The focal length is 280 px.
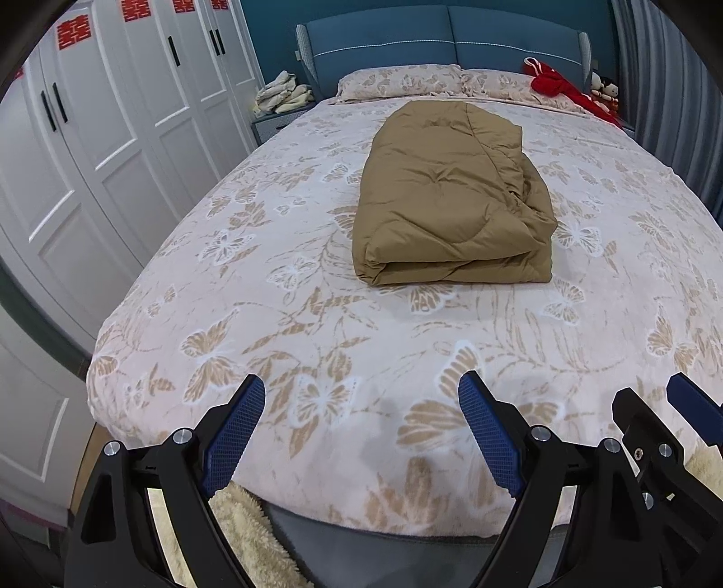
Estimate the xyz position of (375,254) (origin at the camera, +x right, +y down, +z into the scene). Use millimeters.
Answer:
(12, -51, 288)

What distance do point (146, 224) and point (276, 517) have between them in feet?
4.311

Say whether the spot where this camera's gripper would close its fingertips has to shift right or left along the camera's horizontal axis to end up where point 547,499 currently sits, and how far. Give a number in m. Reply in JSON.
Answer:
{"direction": "right", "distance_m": 0.045}

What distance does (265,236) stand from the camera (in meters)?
0.465

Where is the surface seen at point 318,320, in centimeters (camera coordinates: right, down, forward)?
(-5.2, 1.9, 32.6)

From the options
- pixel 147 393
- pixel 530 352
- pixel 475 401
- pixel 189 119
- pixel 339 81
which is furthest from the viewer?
pixel 339 81

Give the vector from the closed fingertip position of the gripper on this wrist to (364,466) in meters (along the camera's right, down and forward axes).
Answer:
(0.001, 0.106, 0.085)

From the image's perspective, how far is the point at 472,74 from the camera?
1002mm

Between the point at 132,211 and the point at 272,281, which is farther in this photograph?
the point at 132,211

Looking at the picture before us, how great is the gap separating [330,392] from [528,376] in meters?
0.197

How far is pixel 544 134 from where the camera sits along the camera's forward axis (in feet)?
2.150

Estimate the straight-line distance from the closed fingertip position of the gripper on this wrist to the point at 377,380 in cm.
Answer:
14.1

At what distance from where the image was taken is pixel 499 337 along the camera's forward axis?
0.270m

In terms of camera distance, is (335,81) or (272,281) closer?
(272,281)

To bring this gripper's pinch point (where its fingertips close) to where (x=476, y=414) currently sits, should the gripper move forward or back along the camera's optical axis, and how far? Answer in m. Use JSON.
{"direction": "back", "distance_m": 0.034}

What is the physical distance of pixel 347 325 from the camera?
0.315 metres

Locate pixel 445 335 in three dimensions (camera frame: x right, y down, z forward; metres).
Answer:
(0.085, 0.033, 0.284)

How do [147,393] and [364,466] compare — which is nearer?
[364,466]

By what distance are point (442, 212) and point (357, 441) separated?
0.765 feet

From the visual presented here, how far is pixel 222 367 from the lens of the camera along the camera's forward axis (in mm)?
297

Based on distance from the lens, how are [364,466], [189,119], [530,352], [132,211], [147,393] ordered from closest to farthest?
[364,466]
[530,352]
[147,393]
[132,211]
[189,119]

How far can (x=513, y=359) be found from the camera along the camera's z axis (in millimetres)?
250

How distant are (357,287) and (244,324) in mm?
153

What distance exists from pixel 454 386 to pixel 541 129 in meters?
0.988

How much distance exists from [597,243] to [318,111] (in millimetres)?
1357

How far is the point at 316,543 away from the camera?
195 mm

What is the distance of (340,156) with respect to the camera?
65.8cm
